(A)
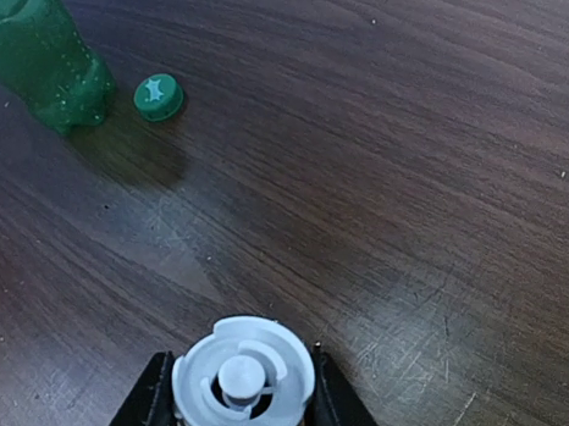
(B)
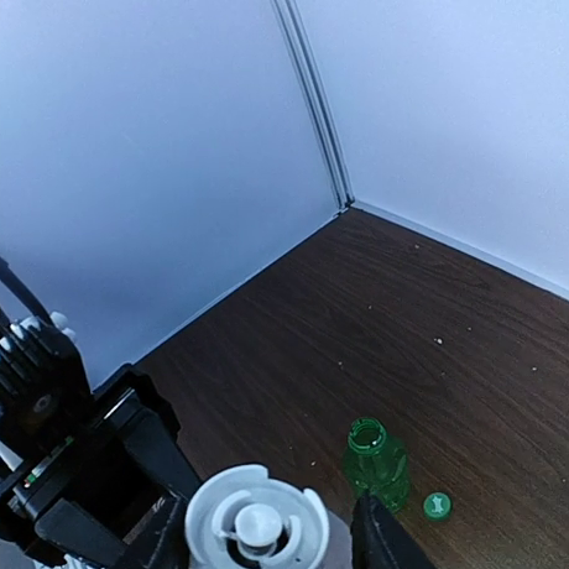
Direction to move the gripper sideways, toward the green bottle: right.
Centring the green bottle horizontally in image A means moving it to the right.
